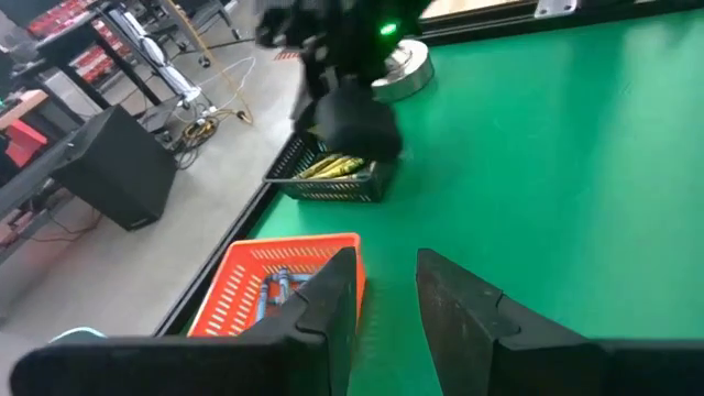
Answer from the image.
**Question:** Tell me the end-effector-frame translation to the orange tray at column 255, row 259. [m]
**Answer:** 0.119 meters to the left / 0.135 meters down / 0.244 meters forward

